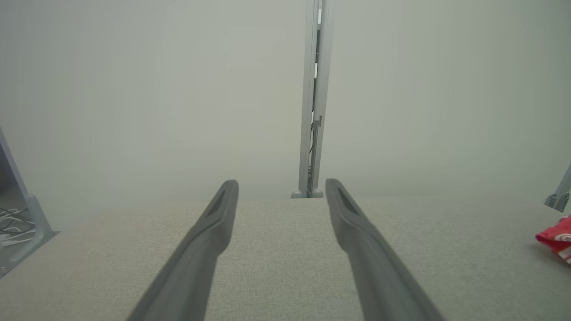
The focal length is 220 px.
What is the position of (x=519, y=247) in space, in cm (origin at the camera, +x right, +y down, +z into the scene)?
(37.8, 13.0, 33.5)

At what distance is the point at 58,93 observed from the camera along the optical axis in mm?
659

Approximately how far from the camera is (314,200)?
0.499m

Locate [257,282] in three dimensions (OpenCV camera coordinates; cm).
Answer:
(-3.6, 14.4, 27.2)

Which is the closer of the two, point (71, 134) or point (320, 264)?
point (320, 264)

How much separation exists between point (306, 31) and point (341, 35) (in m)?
0.107

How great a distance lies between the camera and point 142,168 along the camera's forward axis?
2.477 ft

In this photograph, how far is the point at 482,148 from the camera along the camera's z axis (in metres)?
0.788

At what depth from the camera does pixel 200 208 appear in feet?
1.494

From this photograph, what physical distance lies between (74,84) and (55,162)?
29.9 cm

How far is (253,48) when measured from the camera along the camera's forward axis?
2.138 feet

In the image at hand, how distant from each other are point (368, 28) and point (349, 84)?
0.548 ft

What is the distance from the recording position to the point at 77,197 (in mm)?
779

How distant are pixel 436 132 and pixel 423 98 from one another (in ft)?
0.448

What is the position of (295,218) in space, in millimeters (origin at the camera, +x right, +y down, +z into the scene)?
(19, 95, 412)

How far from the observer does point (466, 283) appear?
268 mm

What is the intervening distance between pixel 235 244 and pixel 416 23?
0.797 metres

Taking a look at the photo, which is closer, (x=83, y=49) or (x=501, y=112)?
(x=83, y=49)

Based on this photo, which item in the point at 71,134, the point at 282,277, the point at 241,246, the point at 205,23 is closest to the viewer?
the point at 282,277

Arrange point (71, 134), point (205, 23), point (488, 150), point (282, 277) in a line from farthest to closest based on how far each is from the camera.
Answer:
1. point (488, 150)
2. point (71, 134)
3. point (205, 23)
4. point (282, 277)

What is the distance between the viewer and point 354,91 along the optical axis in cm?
71.1

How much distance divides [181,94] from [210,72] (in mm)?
116
